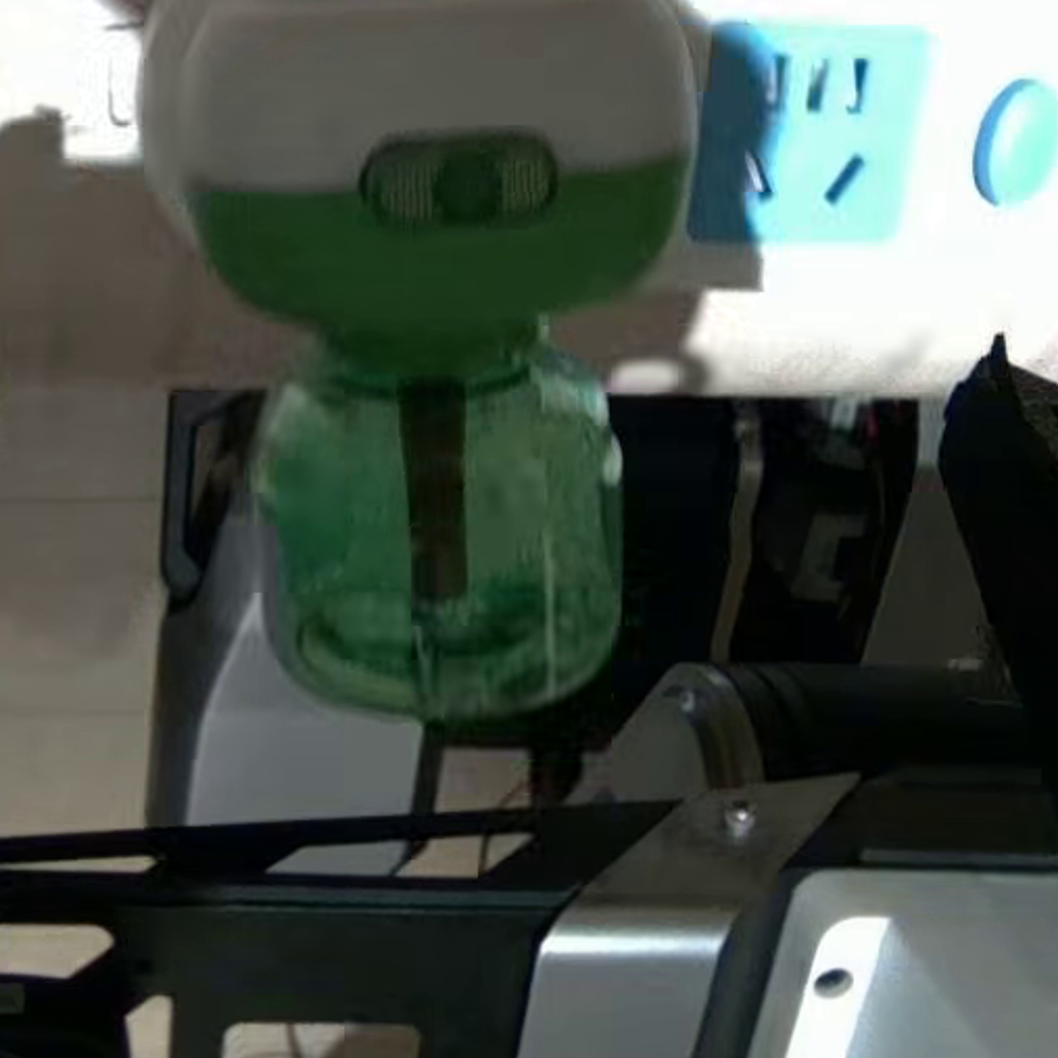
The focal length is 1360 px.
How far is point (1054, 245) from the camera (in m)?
0.220
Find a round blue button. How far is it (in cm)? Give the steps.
Position in the image: (1017, 140)
Opposite edges: (1004, 205), (1031, 80)
Apparent size = √((1031 - 1004)² + (205 - 80)²) = 128 px
True size ≈ 1.9 cm
Depth = focal length · true size / apparent size = 1360 · 1.9 / 128 = 20.2 cm
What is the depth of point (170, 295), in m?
0.243
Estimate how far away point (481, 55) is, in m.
0.122
